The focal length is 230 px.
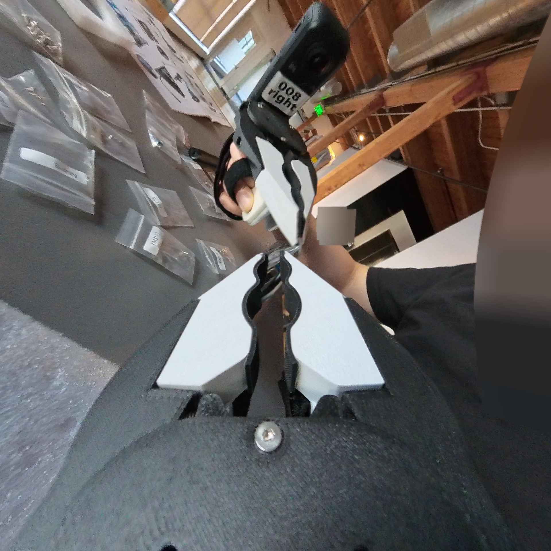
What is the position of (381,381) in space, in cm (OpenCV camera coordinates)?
(3.0, 3.0, 6.5)

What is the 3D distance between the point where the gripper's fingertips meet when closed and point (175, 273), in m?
0.085

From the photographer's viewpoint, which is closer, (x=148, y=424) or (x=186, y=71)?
(x=148, y=424)

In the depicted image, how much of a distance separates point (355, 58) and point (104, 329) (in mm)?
6218

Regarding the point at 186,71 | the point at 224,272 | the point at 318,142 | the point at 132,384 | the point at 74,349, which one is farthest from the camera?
the point at 318,142

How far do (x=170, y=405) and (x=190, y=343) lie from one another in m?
0.020

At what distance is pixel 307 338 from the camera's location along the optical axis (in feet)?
0.256

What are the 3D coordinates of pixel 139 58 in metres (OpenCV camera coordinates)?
(-0.207, -0.331, 0.353)

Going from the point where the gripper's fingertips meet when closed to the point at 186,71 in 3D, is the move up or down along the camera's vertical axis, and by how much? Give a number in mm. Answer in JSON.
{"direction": "up", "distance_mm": 499}

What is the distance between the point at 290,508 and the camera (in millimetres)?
41

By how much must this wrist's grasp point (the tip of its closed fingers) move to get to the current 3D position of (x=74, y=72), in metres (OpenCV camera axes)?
(-0.178, -0.166, 0.052)

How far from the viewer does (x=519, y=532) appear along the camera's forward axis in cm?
15.5

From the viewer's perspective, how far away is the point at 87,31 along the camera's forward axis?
0.858ft

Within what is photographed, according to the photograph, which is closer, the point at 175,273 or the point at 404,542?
the point at 404,542

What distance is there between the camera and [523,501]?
0.162m

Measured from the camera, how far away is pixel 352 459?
4.7cm

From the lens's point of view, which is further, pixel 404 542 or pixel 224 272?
pixel 224 272

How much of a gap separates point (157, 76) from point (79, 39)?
16.6 centimetres

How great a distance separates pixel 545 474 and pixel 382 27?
5439 millimetres

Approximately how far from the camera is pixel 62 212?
0.435ft

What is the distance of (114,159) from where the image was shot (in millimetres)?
192

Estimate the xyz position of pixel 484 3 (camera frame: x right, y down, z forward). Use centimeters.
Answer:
(145.5, -188.8, 160.7)

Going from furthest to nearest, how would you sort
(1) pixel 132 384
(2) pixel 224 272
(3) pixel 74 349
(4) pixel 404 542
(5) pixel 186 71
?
1. (5) pixel 186 71
2. (2) pixel 224 272
3. (3) pixel 74 349
4. (1) pixel 132 384
5. (4) pixel 404 542

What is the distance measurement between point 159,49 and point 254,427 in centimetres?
64.0

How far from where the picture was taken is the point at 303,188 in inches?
8.07

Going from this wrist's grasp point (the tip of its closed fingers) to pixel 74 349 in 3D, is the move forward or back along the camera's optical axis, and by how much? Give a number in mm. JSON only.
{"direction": "back", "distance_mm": 51}

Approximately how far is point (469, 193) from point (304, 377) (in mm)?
5217
